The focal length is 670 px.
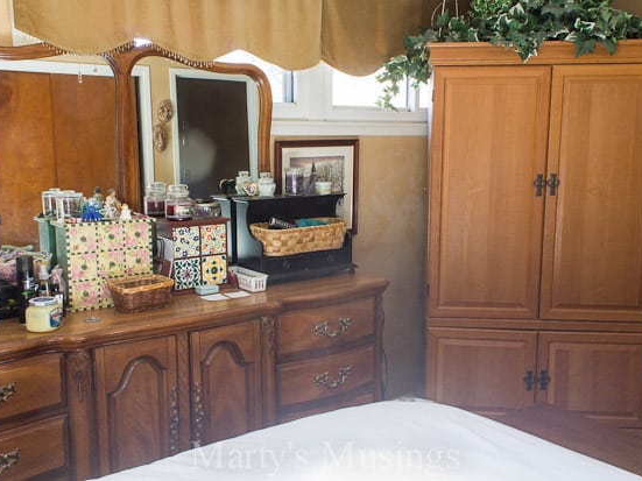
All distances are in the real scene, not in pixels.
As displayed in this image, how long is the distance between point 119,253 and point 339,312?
0.84 m

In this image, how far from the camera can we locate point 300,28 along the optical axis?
2.85 metres

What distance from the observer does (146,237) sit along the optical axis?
2.34m

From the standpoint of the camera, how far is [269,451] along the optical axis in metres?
1.46

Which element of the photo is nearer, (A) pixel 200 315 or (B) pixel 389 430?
(B) pixel 389 430

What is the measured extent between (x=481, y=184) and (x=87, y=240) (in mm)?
1582

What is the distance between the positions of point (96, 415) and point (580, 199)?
2046mm

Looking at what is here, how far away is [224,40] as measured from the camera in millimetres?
2630

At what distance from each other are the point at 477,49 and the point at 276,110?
877 millimetres

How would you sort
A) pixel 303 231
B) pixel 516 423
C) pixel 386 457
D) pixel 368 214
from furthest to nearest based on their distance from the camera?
pixel 368 214, pixel 303 231, pixel 516 423, pixel 386 457

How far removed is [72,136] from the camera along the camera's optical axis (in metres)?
2.34

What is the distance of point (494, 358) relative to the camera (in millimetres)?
2908

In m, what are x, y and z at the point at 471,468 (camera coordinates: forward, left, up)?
(1.36, -0.31, -0.47)

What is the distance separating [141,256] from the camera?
234 centimetres

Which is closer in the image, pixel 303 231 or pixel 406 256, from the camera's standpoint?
pixel 303 231

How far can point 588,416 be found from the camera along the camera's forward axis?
2899 millimetres

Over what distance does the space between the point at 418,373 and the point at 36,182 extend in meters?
2.17

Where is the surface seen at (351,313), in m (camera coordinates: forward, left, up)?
(2.61, -0.12, -0.29)

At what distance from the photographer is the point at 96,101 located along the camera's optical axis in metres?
2.39

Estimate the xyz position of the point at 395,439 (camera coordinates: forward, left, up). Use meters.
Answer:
(1.50, -0.17, -0.45)

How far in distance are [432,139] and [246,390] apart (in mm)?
1278

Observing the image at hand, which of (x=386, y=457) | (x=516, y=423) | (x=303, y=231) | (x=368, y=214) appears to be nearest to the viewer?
(x=386, y=457)

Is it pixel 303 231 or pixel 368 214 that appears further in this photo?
pixel 368 214
